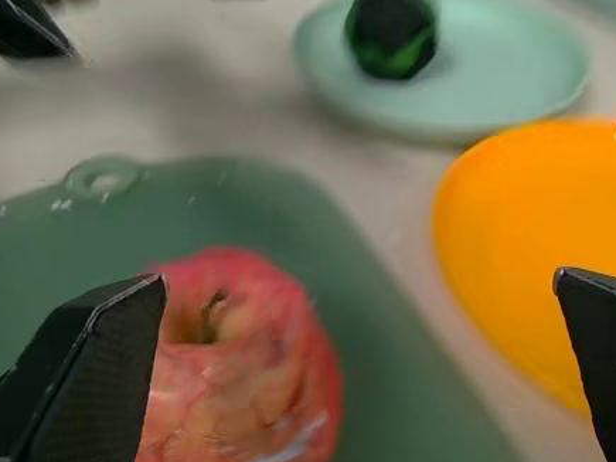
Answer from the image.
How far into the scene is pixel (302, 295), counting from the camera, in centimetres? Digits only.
15.6
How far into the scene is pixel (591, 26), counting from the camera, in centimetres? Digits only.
45.0
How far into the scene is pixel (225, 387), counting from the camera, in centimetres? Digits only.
13.6
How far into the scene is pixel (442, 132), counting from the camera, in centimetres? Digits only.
32.3
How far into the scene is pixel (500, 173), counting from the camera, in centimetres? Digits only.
30.0
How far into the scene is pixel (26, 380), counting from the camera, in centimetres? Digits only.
6.4
